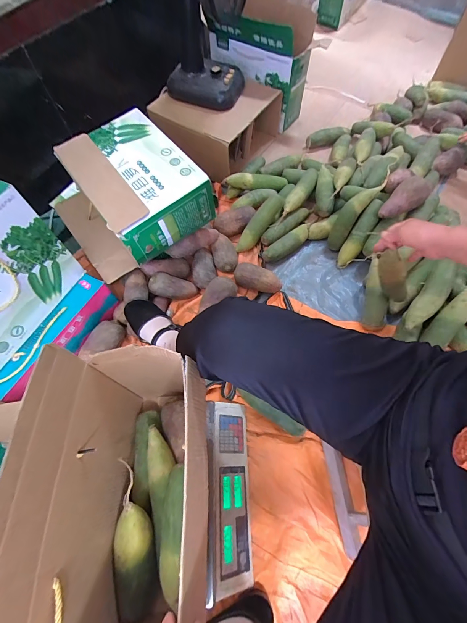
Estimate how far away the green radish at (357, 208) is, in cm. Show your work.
Edges: (385, 179), (334, 251)
Actual size ≈ 26.8 cm
Size in the image = √((385 - 334)² + (251 - 179)²) = 88 px
Focal length ≈ 280 px
Distance = focal length × actual size / size in the image = 280 × 26.8 / 88 = 85.3 cm
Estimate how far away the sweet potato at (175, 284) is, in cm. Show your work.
Edges: (148, 281), (197, 293)
Actual size ≈ 14.4 cm
Size in the image = √((197 - 148)² + (293 - 281)²) = 50 px
Distance = focal length × actual size / size in the image = 280 × 14.4 / 50 = 80.6 cm
